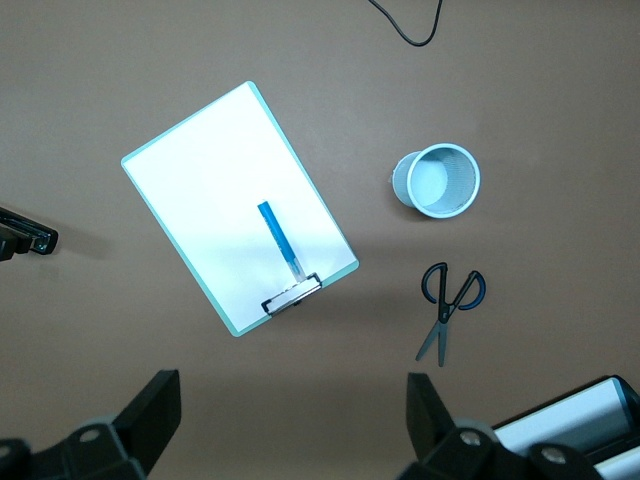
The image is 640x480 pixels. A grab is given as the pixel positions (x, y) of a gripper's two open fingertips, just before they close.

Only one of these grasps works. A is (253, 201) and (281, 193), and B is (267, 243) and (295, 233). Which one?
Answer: B

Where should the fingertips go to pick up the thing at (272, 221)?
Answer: [[269, 242], [292, 231]]

